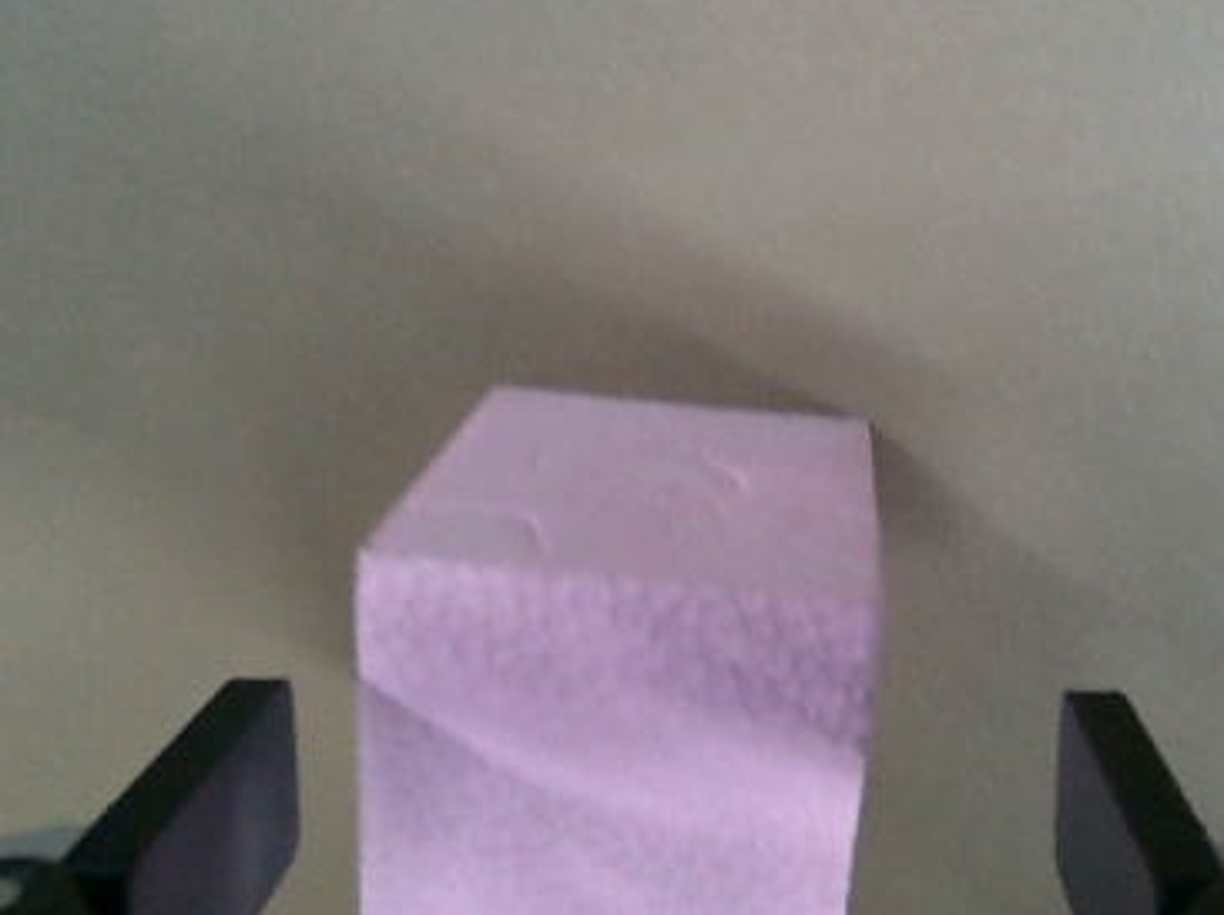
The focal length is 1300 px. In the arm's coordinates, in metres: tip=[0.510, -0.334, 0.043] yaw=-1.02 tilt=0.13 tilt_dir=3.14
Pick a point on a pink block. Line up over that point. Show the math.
Pink block: at (622, 594)
Where the gripper would land: (680, 756)
Gap right in the picture ≈ -0.003 m
Gap up in the picture ≈ 0.029 m
Picture right, in the arm's axes = (cos(yaw), sin(yaw)) = (cos(-1.02), sin(-1.02)) = (0.523, -0.852)
Picture up, in the arm's axes = (-sin(yaw), cos(yaw)) = (0.852, 0.523)
Move = gap right × picture right + gap up × picture up = -0.003 × (0.523, -0.852) + 0.029 × (0.852, 0.523) = (0.023, 0.018) m
Goal = tip + move = (0.510, -0.334) + (0.023, 0.018) = (0.533, -0.316) m
Length of the move = √(0.023² + 0.018²) = 0.029 m
Lined up to begin with (within 0.02 m)? 0.029 ≥ 0.02, so no
